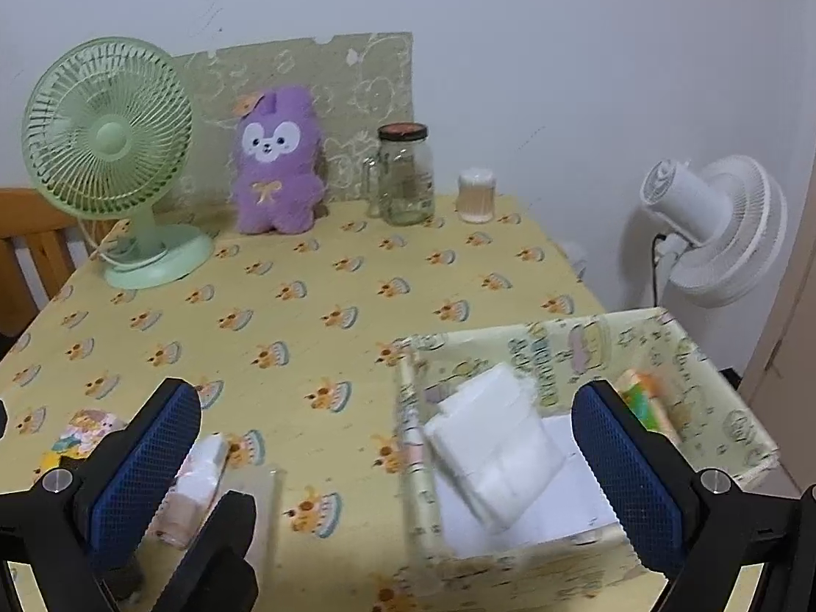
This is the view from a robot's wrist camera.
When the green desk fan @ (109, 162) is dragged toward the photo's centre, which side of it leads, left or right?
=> right
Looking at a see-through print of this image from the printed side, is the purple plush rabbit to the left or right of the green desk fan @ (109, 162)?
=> right
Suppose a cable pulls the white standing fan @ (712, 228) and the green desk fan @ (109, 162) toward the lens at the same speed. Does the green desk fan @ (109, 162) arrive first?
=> yes
